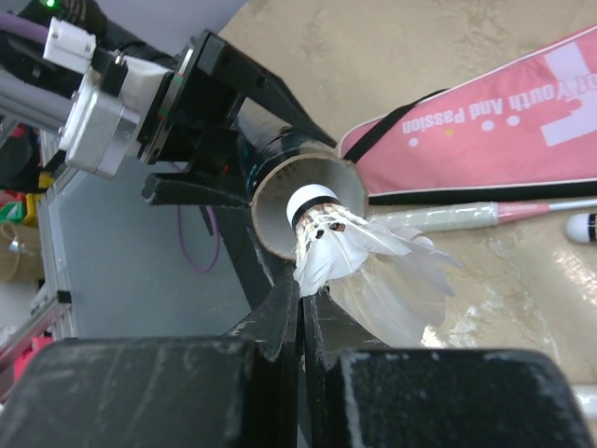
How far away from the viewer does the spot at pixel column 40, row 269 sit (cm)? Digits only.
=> 222
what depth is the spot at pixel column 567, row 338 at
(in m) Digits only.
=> 0.33
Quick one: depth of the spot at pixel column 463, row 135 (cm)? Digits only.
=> 39
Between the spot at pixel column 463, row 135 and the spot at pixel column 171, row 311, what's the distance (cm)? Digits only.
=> 49
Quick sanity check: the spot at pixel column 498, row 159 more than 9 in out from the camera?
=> yes
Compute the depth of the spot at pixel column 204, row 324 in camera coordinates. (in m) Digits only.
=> 0.55
